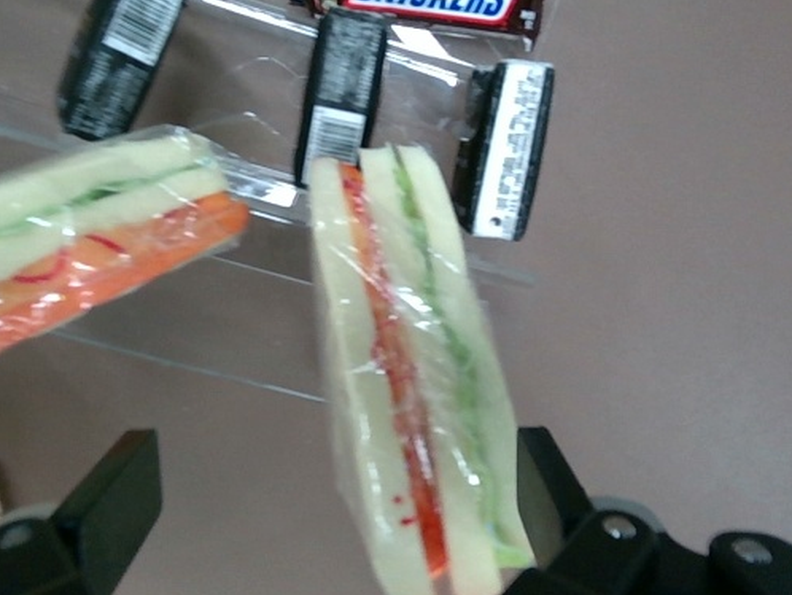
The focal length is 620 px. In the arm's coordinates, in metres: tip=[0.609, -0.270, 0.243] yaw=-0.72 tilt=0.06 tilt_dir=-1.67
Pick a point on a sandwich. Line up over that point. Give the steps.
Sandwich: at (414, 382)
Where the gripper would land: (346, 386)
Offset right in the image ≈ 0.021 m
Offset up in the image ≈ -0.001 m
Image right, in the arm's axes = (cos(yaw), sin(yaw)) = (cos(-0.72), sin(-0.72)) = (0.752, -0.659)
Image up, in the arm's axes = (-sin(yaw), cos(yaw)) = (0.659, 0.752)
Move = offset right · image right + offset up · image up = 0.021 · (0.752, -0.659) + (-0.001) · (0.659, 0.752) = (0.015, -0.015) m
Target = tip + move = (0.609, -0.270) + (0.015, -0.015) = (0.624, -0.285) m
Length of the move = √(0.015² + (-0.015)²) = 0.021 m
Lined up before the move (within 0.02 m)? 0.021 ≥ 0.02, so no
